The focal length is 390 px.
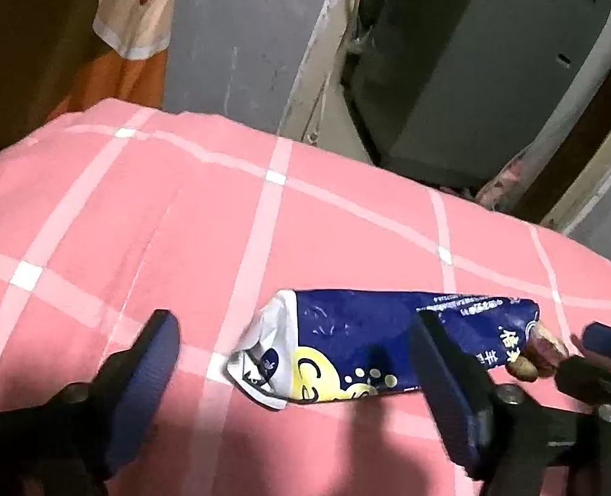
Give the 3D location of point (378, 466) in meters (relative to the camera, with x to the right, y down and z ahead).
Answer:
(0.027, 0.079, 0.121)

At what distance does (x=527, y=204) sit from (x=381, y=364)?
3.245ft

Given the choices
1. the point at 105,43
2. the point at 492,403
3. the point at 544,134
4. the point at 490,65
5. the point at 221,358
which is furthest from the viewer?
the point at 544,134

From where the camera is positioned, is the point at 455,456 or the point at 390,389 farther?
the point at 390,389

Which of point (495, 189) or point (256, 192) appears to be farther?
point (495, 189)

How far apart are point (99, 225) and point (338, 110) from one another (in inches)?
53.27

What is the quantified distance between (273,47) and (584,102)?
96.7 centimetres

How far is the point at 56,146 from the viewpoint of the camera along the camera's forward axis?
0.511ft

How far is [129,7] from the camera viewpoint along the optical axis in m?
0.244

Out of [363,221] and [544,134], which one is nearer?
[363,221]

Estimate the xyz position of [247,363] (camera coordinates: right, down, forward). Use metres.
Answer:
(-0.017, 0.035, 0.112)

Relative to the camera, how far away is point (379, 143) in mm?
1136

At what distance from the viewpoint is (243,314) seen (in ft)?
0.440

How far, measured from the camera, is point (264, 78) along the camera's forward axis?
1.732 feet

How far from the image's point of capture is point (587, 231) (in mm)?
820

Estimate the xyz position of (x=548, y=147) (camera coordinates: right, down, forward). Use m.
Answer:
(0.744, -0.287, 0.966)

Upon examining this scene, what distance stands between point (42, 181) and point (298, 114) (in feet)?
1.651

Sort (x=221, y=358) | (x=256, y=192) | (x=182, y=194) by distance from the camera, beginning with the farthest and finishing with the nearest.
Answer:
(x=256, y=192) > (x=182, y=194) > (x=221, y=358)

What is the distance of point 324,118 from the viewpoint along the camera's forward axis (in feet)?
4.261

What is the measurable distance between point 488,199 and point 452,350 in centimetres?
120.9

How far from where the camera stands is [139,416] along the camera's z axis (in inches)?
3.10

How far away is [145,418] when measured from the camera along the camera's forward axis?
82 mm

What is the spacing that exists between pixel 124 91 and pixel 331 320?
309mm
